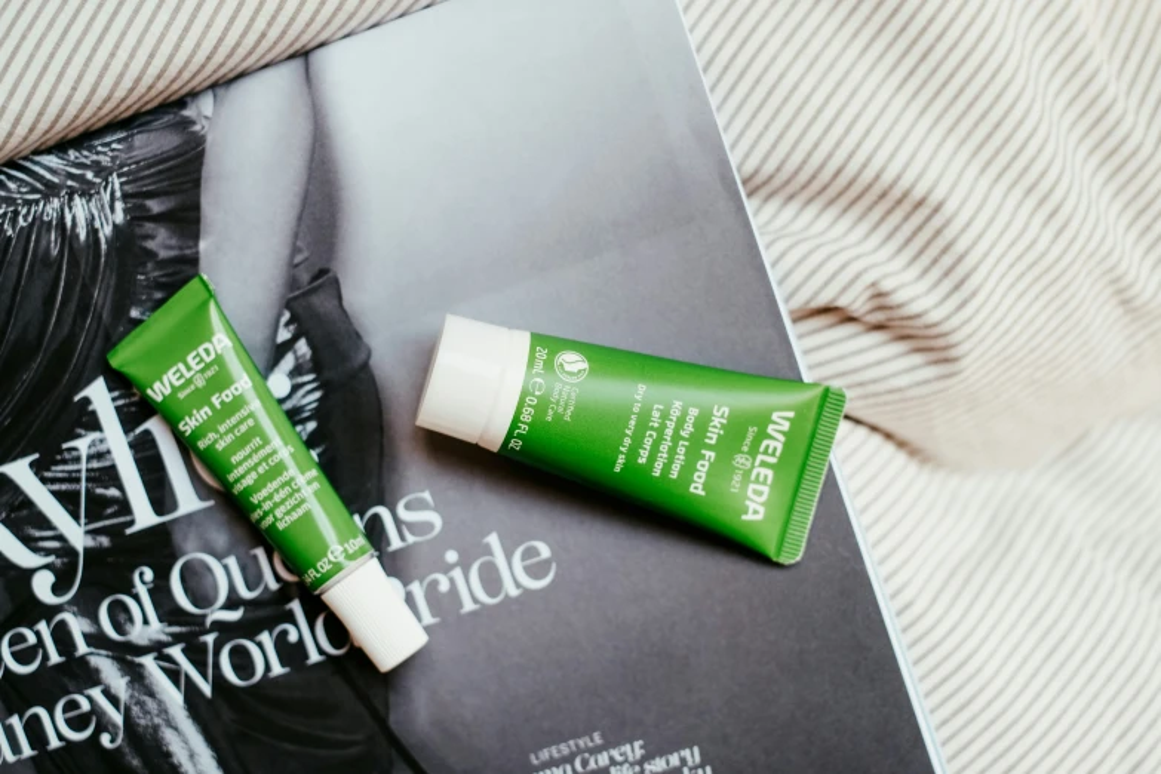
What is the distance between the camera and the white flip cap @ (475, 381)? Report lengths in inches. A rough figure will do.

13 inches

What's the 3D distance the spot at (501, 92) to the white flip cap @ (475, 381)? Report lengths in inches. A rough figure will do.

3 inches

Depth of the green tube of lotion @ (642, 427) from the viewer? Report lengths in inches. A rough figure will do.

13 inches

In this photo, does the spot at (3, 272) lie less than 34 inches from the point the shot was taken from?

yep

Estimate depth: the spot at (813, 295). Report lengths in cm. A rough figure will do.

35 centimeters

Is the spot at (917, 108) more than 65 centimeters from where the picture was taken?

nope

